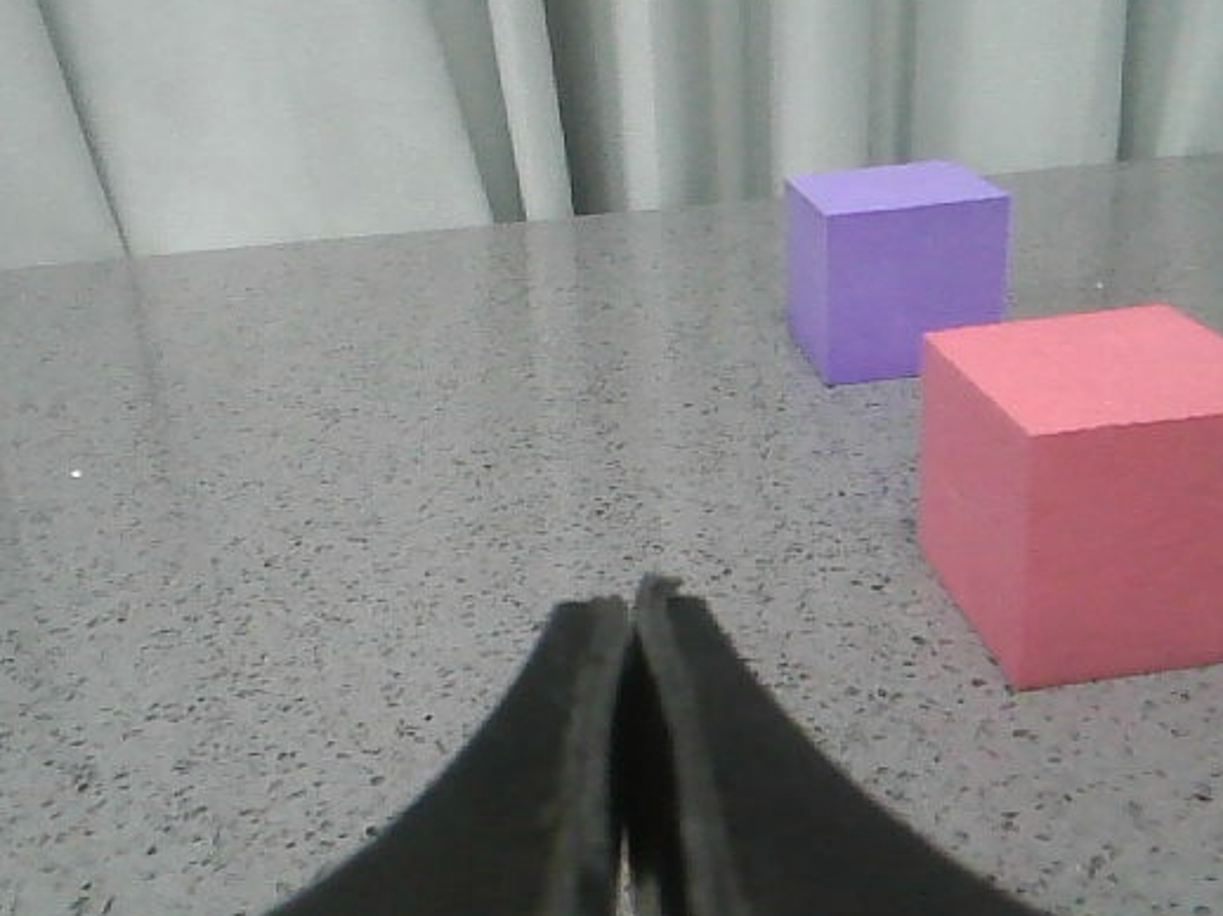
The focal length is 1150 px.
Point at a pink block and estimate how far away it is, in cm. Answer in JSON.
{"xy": [1125, 463], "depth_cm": 22.3}
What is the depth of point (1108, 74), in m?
0.637
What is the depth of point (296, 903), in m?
0.066
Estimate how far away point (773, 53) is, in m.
0.628
